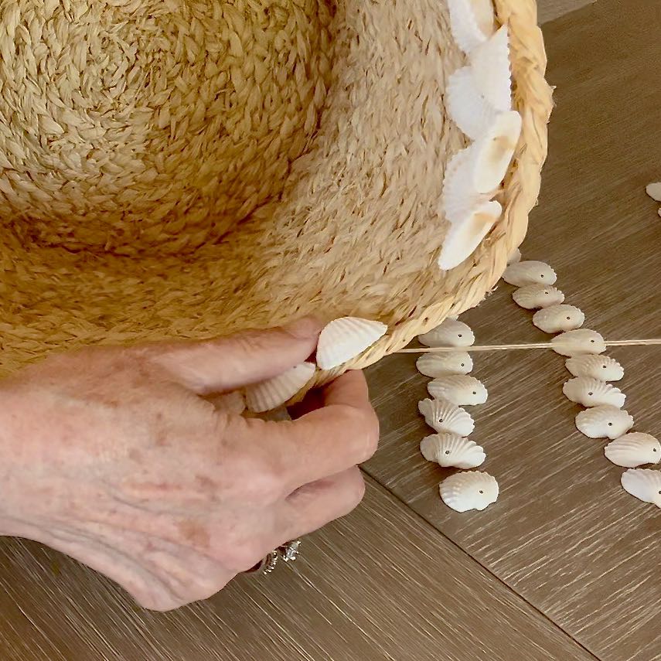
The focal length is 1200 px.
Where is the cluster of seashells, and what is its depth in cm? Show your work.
Pixel: (454, 417)
Opposite edges: (442, 323), (467, 510)
Apparent size = √((467 - 442)² + (510 - 323)²) = 189 px
Real size ≈ 8.9 cm
Depth = focal length × real size / apparent size = 1200 × 8.9 / 189 = 56.5 cm
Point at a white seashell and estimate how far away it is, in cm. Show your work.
Pixel: (493, 69)
Opposite edges: (491, 36), (498, 110)
Apparent size = √((498 - 491)² + (110 - 36)²) = 74 px
Real size ≈ 2.8 cm
Depth = focal length × real size / apparent size = 1200 × 2.8 / 74 = 45.4 cm
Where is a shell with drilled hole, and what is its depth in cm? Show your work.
Pixel: (346, 340)
Opposite edges: (317, 356), (380, 322)
Apparent size = √((380 - 317)² + (356 - 322)²) = 72 px
Real size ≈ 2.8 cm
Depth = focal length × real size / apparent size = 1200 × 2.8 / 72 = 46.7 cm
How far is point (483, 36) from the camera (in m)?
0.456
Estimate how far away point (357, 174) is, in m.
0.576
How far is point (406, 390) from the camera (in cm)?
58.9
